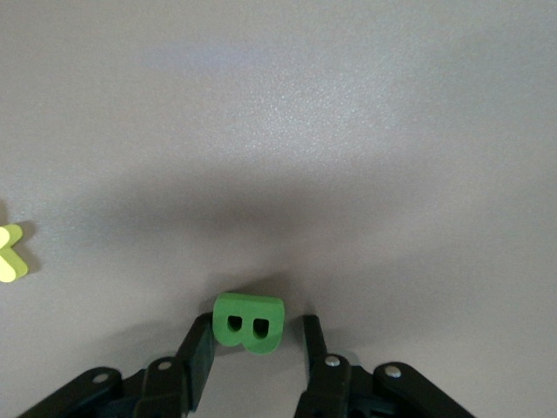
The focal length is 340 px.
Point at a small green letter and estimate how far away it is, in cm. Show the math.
Pixel: (246, 320)
Edges: (213, 320), (283, 327)
Size in pixels = √((283 - 213)² + (327 - 320)²) = 70 px
True size ≈ 3.0 cm
Distance from the camera = focal length × true size / size in pixels = 340 × 3.0 / 70 = 14.6 cm
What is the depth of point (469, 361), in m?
0.157
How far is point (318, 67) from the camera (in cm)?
13.9
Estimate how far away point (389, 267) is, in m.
0.150
